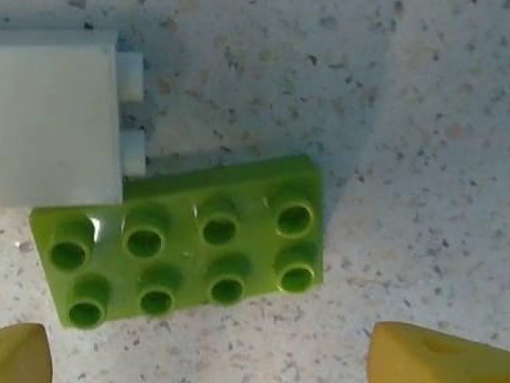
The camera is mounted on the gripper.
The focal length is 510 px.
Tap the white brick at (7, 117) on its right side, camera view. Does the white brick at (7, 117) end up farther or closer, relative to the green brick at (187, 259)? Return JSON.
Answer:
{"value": "farther"}
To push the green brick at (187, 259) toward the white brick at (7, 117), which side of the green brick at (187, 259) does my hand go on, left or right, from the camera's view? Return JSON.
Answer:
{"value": "right"}
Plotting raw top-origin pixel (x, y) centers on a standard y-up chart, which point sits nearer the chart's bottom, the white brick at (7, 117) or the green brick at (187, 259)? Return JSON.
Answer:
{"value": "the white brick"}
